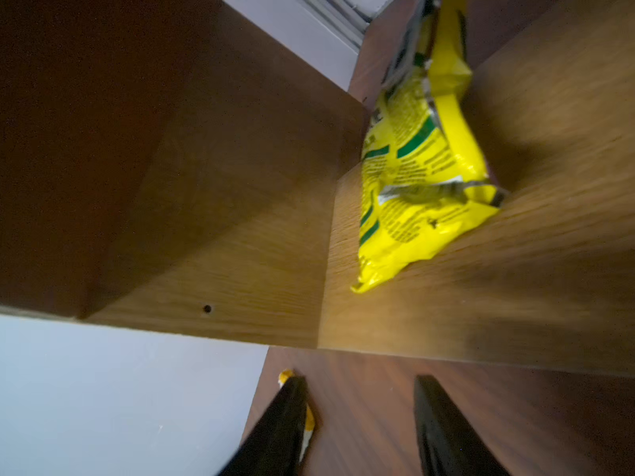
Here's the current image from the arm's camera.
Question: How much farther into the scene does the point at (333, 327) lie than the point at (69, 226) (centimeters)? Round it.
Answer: 5 cm

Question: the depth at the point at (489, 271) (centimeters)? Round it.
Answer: 11 cm

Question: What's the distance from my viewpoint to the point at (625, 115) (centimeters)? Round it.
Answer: 8 cm

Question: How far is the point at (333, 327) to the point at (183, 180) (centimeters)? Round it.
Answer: 14 cm

